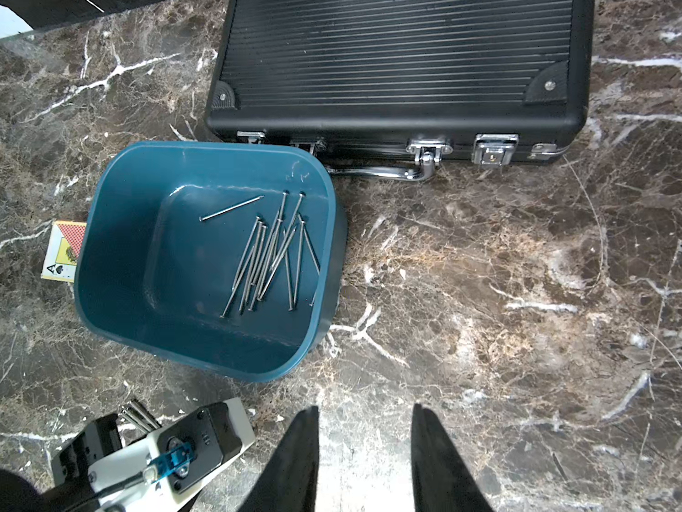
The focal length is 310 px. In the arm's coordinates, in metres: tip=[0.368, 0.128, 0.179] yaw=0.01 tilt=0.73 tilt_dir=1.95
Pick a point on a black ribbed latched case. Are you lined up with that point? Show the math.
Black ribbed latched case: pixel (370, 55)
Where the gripper would land if lowered straight down: (424, 355)
Offset right in the image: about -0.027 m
Offset up in the image: about 0.211 m
Image right, in the arm's axes = (cos(yaw), sin(yaw)) = (cos(0.01), sin(0.01)) = (1.000, 0.010)
Image up, in the arm's axes = (-sin(yaw), cos(yaw)) = (-0.010, 1.000)
Move = offset right * image right + offset up * image up = -0.027 * (1.000, 0.010) + 0.211 * (-0.010, 1.000) = (-0.029, 0.211) m
Target = tip + move = (0.368, 0.128) + (-0.029, 0.211) = (0.339, 0.339) m
Distance to move = sqrt((-0.029)^2 + 0.211^2) = 0.213 m
Lined up (within 0.02 m)? 0.213 >= 0.02, so no
